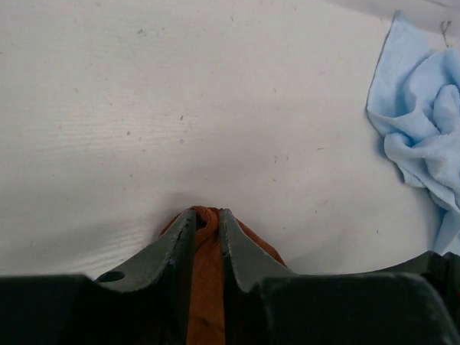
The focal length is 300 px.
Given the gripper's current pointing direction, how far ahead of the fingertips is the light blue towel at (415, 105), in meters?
about 0.192 m

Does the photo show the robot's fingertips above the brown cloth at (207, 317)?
yes

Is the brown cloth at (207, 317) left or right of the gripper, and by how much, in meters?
left: 0.005 m

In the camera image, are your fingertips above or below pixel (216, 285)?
above

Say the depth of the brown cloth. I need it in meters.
about 0.211 m

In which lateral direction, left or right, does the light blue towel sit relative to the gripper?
right

